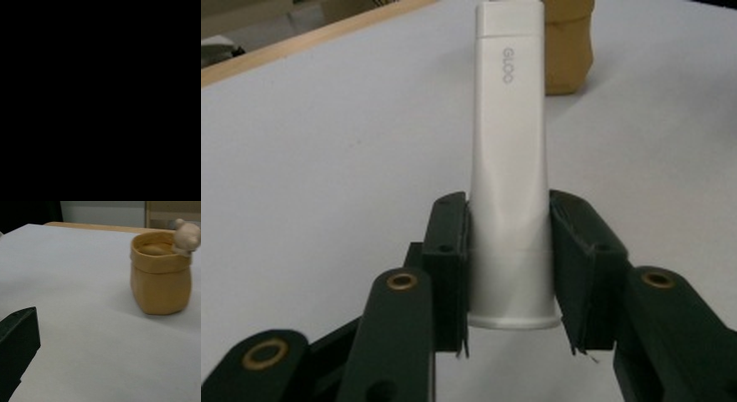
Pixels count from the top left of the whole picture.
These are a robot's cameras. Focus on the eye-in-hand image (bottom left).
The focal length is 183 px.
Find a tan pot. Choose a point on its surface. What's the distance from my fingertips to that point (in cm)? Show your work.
Where the fingertips would meet: pixel (120, 311), depth ≈ 11.2 cm
Tan pot: pixel (161, 276), depth ≈ 19.1 cm
Forward = object depth - fingertip depth = 19.1 - 11.2 = 7.9 cm
Right of the fingertips ≈ 4.9 cm
Down from the fingertips ≈ -3.2 cm
Straight-line distance = sqrt(forward^2 + right^2 + down^2) = sqrt(7.9^2 + 4.9^2 + (-3.2)^2) = 9.8 cm
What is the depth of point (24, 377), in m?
0.18
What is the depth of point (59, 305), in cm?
26.4
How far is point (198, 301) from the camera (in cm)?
23.5
